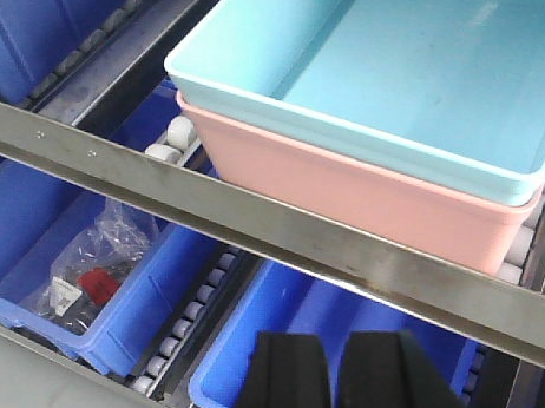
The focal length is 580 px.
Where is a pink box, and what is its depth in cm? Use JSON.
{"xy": [463, 228], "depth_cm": 34.6}
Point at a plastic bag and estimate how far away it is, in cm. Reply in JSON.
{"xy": [90, 269], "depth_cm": 95.3}
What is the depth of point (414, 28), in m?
0.504
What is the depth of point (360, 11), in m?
0.516
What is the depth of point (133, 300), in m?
0.801
